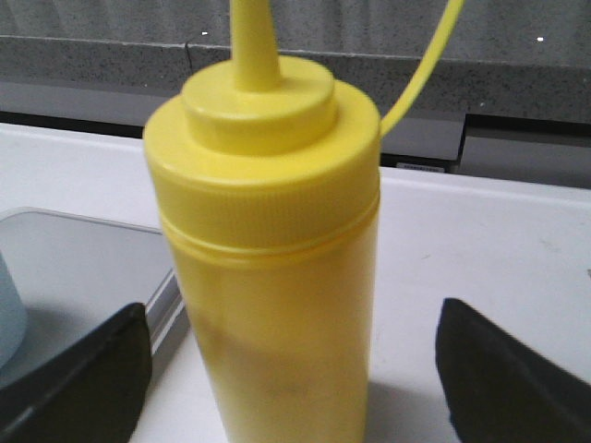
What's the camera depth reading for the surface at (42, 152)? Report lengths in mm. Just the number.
440
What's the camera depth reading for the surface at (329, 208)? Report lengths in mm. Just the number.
102
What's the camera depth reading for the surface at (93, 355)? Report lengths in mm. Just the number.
86
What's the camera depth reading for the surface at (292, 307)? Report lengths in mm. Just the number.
116
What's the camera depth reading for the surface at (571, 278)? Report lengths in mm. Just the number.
280
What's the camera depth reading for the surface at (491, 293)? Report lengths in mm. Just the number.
275
